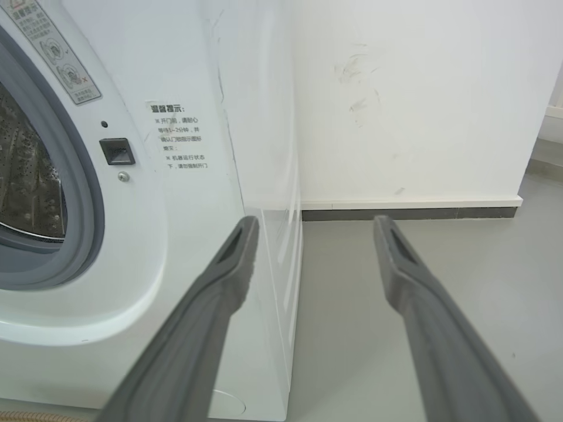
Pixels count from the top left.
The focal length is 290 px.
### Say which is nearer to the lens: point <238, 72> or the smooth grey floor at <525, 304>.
point <238, 72>

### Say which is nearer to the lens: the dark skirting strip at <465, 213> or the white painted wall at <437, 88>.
white painted wall

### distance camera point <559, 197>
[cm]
92.8

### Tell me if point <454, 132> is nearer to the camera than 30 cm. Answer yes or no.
no

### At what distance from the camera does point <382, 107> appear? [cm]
75.9

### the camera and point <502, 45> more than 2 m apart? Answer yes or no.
no

